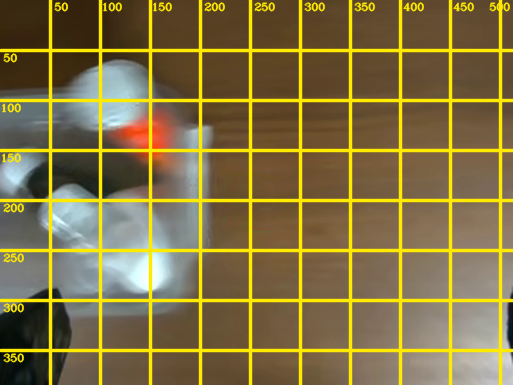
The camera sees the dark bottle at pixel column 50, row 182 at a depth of 34.5 cm.
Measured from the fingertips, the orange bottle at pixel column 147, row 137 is 18.4 cm away.
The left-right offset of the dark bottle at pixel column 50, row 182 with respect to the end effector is 16.9 cm to the left.
